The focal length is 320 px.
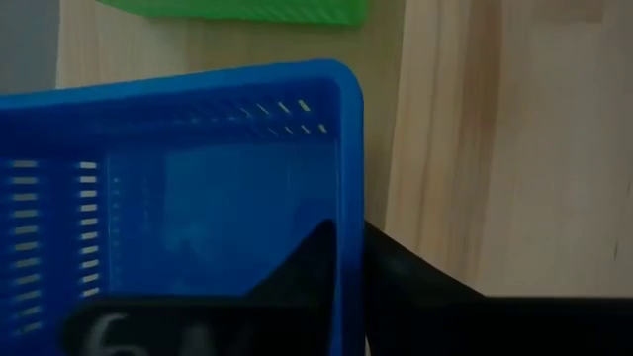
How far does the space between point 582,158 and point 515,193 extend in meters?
0.052

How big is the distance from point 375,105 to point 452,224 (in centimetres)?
11.9

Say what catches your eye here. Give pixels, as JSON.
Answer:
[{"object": "blue basket", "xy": [178, 188]}]

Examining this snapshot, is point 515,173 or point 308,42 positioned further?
point 308,42

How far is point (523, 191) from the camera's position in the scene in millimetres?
249

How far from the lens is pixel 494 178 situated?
25.3 centimetres

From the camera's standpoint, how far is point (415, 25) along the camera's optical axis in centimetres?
26.5

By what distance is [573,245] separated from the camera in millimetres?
242

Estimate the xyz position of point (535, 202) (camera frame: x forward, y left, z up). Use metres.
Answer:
(0.247, -0.169, -0.016)

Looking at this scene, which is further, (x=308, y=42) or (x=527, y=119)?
(x=308, y=42)

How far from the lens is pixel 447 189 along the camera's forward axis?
262 mm

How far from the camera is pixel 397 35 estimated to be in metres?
0.269

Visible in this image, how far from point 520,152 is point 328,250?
232 millimetres

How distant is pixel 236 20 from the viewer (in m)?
0.302

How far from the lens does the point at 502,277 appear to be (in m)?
0.254

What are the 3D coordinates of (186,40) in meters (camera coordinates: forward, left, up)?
(0.315, 0.131, 0.140)

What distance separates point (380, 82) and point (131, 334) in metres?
0.269

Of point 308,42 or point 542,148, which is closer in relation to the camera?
point 542,148
